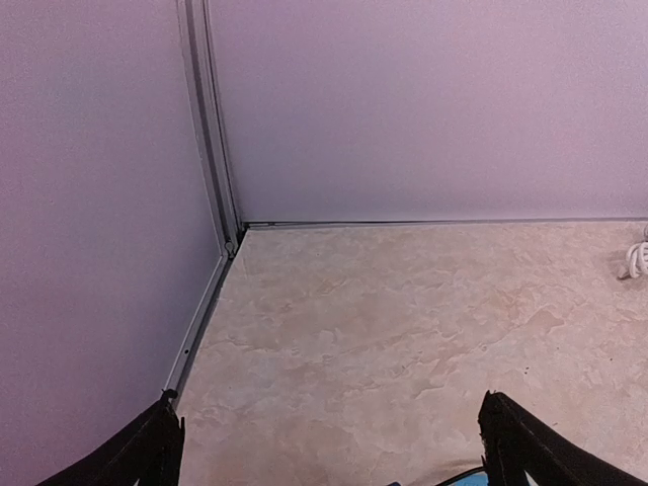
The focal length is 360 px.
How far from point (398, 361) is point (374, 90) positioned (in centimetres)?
31.5

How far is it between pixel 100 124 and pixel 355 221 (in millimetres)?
365

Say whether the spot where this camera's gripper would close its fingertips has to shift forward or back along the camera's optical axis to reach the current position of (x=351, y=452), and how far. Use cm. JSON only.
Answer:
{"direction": "forward", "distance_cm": 12.2}

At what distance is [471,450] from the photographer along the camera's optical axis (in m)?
0.20

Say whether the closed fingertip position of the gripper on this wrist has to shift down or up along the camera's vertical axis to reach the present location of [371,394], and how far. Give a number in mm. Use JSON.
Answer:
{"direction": "down", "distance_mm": 65}

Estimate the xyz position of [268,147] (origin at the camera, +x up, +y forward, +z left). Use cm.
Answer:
(12.7, 45.8, 7.5)

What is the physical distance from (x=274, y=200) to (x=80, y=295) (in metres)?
0.33

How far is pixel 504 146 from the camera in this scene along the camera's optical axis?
438 mm

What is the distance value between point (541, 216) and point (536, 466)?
0.53m

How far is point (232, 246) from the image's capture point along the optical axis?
49.6 cm

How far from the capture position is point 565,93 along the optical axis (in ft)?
1.27

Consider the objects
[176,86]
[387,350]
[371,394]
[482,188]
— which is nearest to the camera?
[371,394]

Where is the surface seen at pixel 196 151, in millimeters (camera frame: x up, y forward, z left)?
(115, 416, 159)

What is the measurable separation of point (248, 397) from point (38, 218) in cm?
19.9

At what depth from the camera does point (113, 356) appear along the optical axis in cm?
23.8

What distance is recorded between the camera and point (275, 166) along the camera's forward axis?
0.47 meters

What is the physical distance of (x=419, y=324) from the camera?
31.5 centimetres

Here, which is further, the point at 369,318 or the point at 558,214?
the point at 558,214

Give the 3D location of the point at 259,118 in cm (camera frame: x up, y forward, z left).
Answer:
(16.0, 43.7, 8.4)

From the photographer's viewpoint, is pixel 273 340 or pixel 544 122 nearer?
pixel 273 340

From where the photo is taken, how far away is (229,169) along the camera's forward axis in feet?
1.52

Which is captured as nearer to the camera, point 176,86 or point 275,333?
point 275,333

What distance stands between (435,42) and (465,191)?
0.693 ft

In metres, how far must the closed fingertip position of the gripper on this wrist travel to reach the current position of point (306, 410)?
0.17

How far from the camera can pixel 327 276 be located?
1.269 ft

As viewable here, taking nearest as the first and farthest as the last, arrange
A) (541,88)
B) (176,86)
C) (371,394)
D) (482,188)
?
(371,394) → (176,86) → (541,88) → (482,188)

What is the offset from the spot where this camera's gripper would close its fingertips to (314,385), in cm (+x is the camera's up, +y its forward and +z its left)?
(-6.1, 17.4, 1.0)
